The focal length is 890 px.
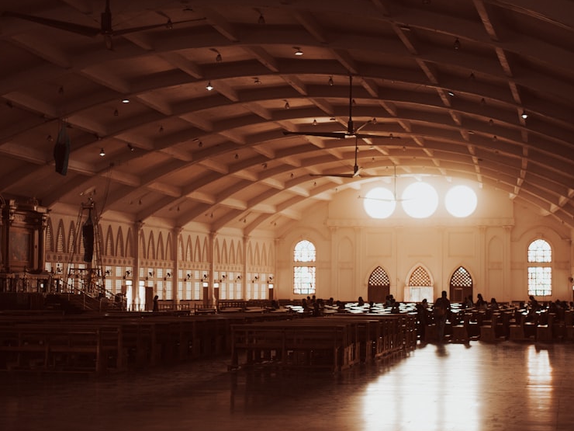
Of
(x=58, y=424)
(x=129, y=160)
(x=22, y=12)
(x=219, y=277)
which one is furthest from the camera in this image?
(x=219, y=277)

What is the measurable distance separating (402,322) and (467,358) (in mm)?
3576

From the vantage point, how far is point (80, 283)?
39688 mm

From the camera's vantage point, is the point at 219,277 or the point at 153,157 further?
the point at 219,277

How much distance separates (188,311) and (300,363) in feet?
49.6

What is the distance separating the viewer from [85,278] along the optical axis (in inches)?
1510

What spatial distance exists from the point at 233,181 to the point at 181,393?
35.3m

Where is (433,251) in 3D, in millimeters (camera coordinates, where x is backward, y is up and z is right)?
(-56168, -2267, 9337)

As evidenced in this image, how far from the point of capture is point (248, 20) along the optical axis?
2383 centimetres

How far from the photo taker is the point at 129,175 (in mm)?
39323

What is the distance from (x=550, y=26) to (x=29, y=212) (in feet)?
73.0

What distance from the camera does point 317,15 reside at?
2319 centimetres

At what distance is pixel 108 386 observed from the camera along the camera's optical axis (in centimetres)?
1237

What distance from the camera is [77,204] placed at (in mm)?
40007

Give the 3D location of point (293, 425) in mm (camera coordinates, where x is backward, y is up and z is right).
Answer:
(-8618, -2053, 64)

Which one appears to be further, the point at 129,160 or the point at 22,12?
the point at 129,160

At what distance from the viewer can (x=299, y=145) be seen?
42.4 meters

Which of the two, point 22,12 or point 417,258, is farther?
point 417,258

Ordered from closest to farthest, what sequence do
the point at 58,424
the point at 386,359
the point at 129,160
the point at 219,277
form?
the point at 58,424, the point at 386,359, the point at 129,160, the point at 219,277

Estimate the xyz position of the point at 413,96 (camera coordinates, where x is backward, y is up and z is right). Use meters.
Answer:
(-31.11, 4.16, 4.42)

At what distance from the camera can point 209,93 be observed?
31975 millimetres

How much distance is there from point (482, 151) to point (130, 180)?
15.8 metres

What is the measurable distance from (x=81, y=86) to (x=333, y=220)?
1211 inches
